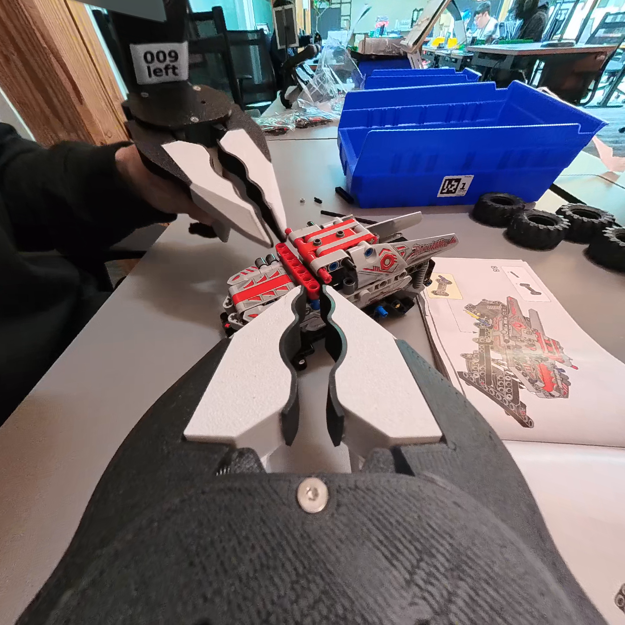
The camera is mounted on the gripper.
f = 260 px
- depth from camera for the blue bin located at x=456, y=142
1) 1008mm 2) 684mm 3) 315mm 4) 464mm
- 3) 315mm
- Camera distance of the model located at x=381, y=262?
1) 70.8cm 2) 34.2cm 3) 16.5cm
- 3) 16.5cm
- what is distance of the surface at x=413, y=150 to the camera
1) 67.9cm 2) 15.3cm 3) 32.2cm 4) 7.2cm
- 3) 32.2cm
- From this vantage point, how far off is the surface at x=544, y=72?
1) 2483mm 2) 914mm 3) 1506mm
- 1) 2483mm
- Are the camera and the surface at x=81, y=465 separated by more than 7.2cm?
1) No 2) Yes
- 2) Yes
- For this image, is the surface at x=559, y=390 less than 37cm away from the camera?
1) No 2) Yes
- 2) Yes
